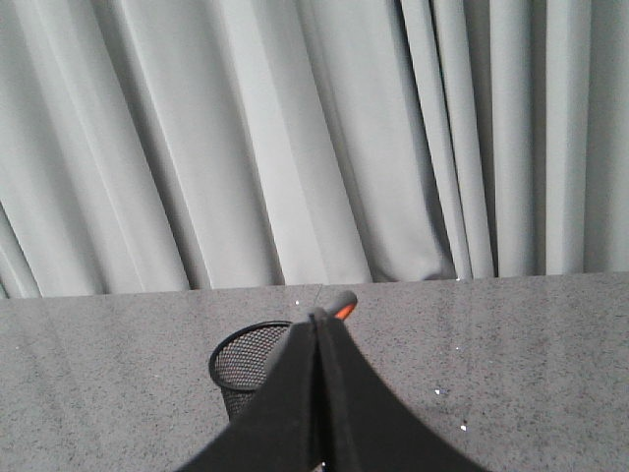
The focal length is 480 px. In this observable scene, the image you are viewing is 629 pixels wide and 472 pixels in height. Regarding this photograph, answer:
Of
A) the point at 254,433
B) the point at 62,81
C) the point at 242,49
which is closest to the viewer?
the point at 254,433

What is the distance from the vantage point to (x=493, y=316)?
0.550 meters

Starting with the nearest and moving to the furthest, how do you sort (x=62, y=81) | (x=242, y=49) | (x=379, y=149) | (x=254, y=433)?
(x=254, y=433), (x=242, y=49), (x=379, y=149), (x=62, y=81)

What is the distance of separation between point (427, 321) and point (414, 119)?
0.252 meters

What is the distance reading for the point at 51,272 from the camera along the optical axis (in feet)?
2.642

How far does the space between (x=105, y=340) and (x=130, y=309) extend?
80 mm

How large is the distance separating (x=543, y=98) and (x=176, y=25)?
0.462 metres

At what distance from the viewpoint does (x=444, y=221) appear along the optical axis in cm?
64.7

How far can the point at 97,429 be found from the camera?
48.1 cm

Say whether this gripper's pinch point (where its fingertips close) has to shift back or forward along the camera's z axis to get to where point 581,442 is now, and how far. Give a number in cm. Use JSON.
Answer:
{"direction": "forward", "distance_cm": 25.7}

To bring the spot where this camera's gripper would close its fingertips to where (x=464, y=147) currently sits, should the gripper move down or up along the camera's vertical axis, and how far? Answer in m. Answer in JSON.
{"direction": "up", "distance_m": 0.128}

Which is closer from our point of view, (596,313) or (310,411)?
(310,411)

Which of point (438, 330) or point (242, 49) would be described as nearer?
point (438, 330)

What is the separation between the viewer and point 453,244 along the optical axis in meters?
0.650

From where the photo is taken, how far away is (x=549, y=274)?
1.996 ft

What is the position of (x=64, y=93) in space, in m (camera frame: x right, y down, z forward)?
(-0.373, -0.194, 0.713)

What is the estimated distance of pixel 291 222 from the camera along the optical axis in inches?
26.70

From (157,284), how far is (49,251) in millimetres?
189

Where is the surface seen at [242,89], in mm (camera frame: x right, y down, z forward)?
(-98, -175, 623)

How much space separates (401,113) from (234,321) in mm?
344

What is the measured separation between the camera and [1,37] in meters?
0.678

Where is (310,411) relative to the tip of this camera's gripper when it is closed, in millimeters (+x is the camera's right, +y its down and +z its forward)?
(-2, -3, -42)

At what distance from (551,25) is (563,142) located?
0.133 metres

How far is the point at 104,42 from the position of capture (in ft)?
2.124

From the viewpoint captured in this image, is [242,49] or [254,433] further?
[242,49]

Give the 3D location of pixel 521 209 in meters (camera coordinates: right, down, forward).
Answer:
(0.265, -0.021, 0.630)

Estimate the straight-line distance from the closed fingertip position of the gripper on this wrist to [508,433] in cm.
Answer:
34.6
